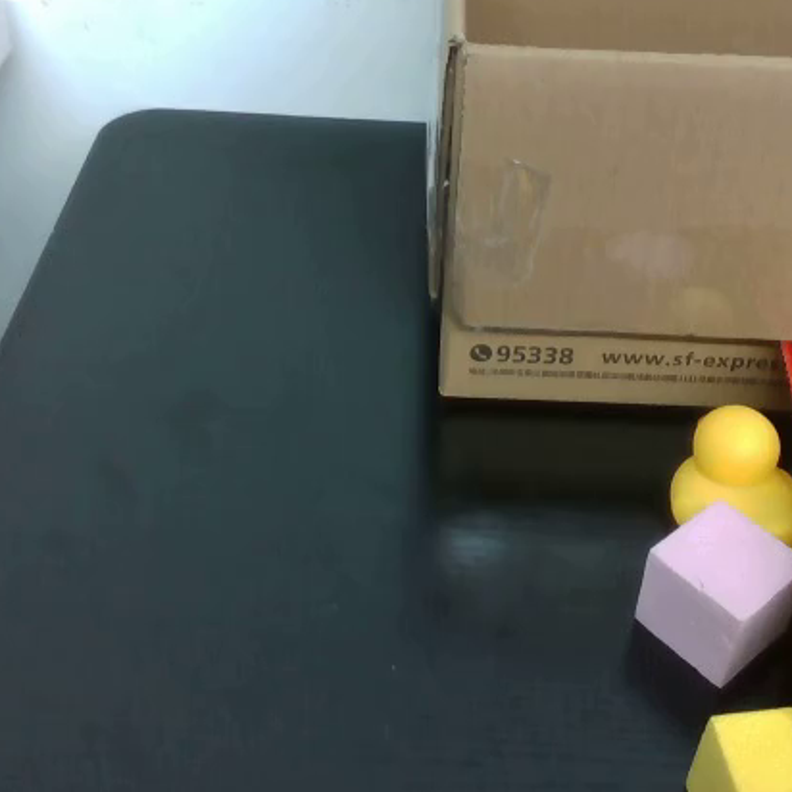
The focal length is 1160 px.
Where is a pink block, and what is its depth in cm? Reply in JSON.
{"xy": [723, 581], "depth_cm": 36.2}
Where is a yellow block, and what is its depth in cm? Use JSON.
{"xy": [748, 758], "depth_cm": 31.5}
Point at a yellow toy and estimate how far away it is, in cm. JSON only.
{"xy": [735, 450], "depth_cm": 40.4}
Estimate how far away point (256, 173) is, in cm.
59.5
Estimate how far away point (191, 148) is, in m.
0.61
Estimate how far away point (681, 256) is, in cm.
40.8
